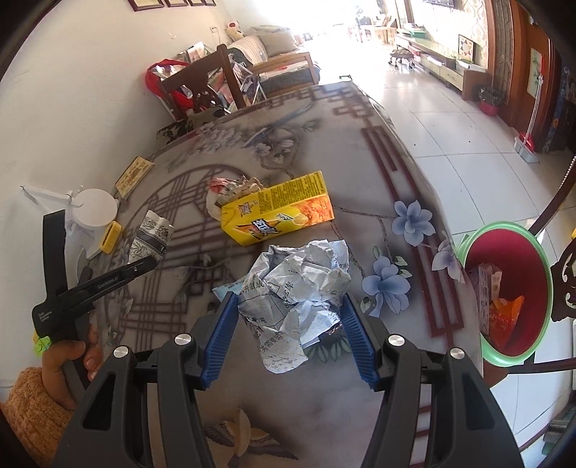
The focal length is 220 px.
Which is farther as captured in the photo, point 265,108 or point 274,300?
point 265,108

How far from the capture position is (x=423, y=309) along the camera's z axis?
0.638ft

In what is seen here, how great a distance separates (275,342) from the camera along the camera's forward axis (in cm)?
10.9

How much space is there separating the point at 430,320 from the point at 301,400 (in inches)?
6.24

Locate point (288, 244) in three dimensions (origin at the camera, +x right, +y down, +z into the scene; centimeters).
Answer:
(0.1, 0.3, 28.6)

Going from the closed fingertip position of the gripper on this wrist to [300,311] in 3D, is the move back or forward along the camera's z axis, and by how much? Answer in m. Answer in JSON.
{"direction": "back", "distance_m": 0.023}

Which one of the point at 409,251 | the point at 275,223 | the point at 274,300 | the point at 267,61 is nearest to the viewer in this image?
the point at 274,300

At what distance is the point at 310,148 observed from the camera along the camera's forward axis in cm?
36.8

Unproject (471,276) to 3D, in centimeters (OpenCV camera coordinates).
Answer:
(38.2, 7.0, 34.0)

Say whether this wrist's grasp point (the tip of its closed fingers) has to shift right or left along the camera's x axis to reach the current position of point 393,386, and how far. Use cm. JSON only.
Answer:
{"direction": "right", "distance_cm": 3.0}

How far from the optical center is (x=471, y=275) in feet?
1.122

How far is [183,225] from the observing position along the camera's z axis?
0.380 metres

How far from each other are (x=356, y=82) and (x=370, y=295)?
268.0 cm

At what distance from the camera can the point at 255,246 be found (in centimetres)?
30.3

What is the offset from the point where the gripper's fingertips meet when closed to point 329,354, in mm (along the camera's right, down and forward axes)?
(42, 79, 77)

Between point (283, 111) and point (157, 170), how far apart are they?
41.1cm

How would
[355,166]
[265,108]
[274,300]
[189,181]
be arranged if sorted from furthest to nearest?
[265,108]
[189,181]
[355,166]
[274,300]

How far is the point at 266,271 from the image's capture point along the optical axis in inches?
4.75

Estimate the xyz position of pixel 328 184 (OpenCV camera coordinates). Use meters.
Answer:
(0.059, -0.086, 0.316)

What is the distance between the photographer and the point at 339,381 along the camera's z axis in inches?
7.44

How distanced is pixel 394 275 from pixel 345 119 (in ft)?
1.071

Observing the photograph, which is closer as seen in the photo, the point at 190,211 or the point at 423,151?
the point at 190,211

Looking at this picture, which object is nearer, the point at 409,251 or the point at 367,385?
the point at 367,385

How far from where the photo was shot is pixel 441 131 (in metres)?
1.258

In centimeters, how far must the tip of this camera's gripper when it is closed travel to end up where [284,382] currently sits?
13.7

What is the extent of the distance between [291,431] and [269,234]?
245 mm

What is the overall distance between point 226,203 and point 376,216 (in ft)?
0.639
